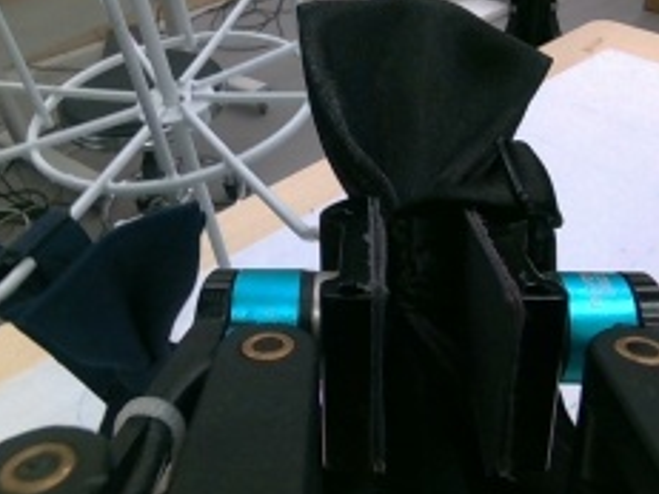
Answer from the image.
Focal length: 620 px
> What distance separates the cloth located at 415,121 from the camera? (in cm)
8.9
